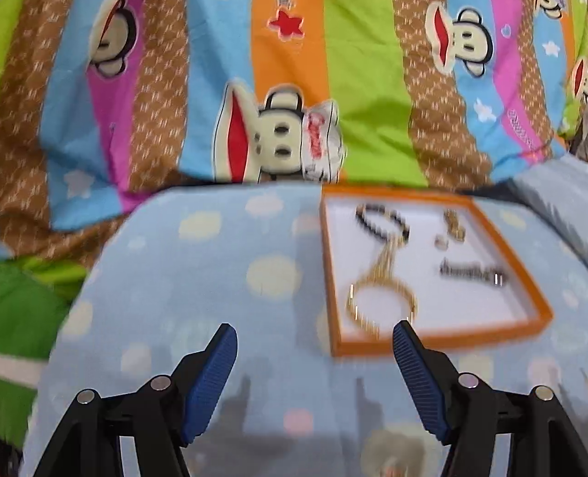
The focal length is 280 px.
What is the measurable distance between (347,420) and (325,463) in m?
0.032

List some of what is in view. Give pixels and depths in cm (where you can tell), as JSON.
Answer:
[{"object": "black bead bracelet", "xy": [382, 222]}, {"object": "dark chain", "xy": [474, 272]}, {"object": "green cushion", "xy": [1, 334]}, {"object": "striped cartoon-monkey quilt", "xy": [313, 68], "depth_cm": 41.3}, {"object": "small earring", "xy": [441, 241], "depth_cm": 29.1}, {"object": "orange-rimmed white tray", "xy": [441, 343], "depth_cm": 17.1}]

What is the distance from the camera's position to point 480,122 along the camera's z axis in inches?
18.09

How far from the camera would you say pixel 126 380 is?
0.163 metres

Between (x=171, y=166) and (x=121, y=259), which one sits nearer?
(x=121, y=259)

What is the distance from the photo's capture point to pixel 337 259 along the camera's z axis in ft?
0.880

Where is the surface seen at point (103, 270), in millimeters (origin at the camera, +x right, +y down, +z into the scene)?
(-205, 32, 252)

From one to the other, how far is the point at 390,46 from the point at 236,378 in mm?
564

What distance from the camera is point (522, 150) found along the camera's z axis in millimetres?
440

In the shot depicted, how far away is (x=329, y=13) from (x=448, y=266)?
48.0 cm

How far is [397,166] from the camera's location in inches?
17.98

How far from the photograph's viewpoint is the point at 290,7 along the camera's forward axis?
0.378m

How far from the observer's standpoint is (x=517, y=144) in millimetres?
449

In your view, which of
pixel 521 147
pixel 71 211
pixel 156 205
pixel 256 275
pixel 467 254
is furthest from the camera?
pixel 521 147

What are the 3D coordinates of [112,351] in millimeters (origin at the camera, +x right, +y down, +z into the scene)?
(-148, 88, 180)

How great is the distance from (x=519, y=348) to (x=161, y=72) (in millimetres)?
639

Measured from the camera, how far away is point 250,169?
0.429m

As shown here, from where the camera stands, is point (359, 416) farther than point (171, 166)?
No
